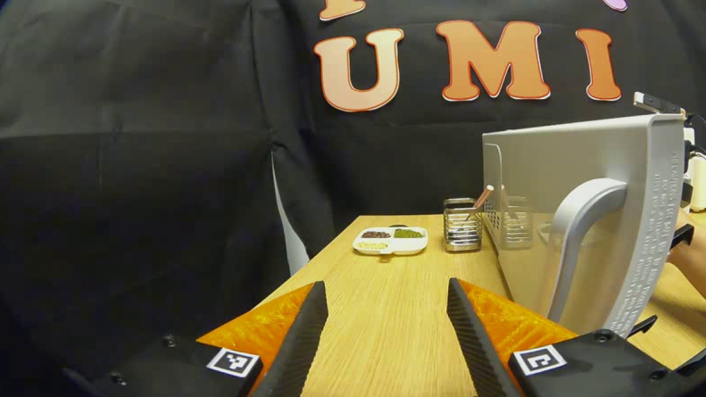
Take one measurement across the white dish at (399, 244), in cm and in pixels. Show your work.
True size ≈ 16.4 cm
Edge pixels: (353, 240), (427, 240)
Size in pixels = 427 - 353 = 74 px
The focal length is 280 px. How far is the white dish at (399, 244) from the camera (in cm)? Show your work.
Distance = focal length * true size / size in pixels = 280 * 16.4 / 74 = 62.1 cm
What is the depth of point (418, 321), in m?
0.307
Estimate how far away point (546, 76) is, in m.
0.780
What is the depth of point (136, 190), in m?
0.460
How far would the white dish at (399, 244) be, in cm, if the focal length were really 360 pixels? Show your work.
Distance = focal length * true size / size in pixels = 360 * 16.4 / 74 = 79.8 cm
